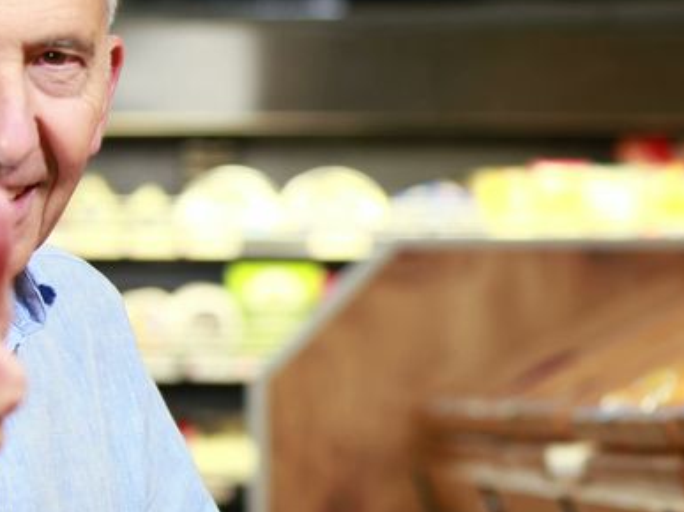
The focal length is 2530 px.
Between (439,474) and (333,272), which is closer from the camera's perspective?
(439,474)

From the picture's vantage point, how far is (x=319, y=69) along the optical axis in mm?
6558

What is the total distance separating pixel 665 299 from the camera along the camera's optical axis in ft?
14.4

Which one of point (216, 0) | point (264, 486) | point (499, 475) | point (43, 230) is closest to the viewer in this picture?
point (43, 230)

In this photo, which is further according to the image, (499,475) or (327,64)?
(327,64)

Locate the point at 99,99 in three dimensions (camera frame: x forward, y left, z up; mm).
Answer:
(1522, 145, 94)

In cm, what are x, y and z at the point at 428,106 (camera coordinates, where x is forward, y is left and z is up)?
(656, -22, 39)

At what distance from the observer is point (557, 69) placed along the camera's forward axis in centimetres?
659

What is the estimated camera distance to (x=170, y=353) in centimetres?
617

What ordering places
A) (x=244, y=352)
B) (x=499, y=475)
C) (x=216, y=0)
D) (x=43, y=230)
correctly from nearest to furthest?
(x=43, y=230)
(x=499, y=475)
(x=244, y=352)
(x=216, y=0)

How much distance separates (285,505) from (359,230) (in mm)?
1760

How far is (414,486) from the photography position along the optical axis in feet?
15.0

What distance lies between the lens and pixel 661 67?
6576 millimetres

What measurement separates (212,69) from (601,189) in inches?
41.7

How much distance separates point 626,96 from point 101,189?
4.52ft

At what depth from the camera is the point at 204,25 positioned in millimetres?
6537

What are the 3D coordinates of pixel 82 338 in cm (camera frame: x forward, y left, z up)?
(174, 18, -6)

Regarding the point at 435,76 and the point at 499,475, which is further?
the point at 435,76

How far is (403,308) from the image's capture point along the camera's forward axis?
15.1ft

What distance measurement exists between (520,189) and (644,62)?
59 centimetres

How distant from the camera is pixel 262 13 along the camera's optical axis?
701 cm

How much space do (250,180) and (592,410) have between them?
319cm
